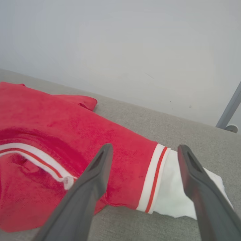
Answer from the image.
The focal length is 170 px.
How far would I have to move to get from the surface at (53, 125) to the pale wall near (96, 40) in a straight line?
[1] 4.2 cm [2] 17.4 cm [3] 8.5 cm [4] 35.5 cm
4

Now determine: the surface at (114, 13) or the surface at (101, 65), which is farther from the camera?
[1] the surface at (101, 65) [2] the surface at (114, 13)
1

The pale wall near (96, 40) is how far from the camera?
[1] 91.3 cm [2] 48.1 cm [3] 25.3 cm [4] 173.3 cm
2

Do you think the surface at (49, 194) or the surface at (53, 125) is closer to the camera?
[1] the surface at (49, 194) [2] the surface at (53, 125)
1

